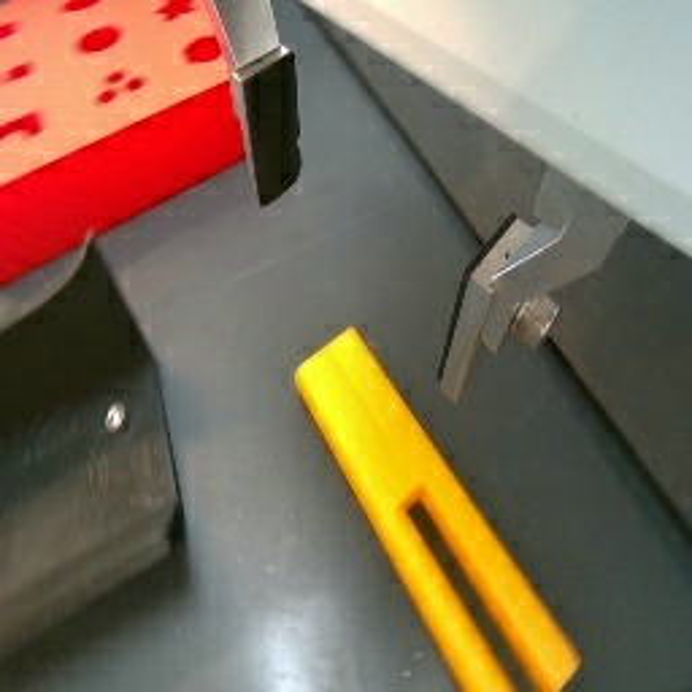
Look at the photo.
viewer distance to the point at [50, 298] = 0.19 m
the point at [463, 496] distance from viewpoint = 0.19 m
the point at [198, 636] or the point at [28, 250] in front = the point at [198, 636]
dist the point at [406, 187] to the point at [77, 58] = 0.27 m
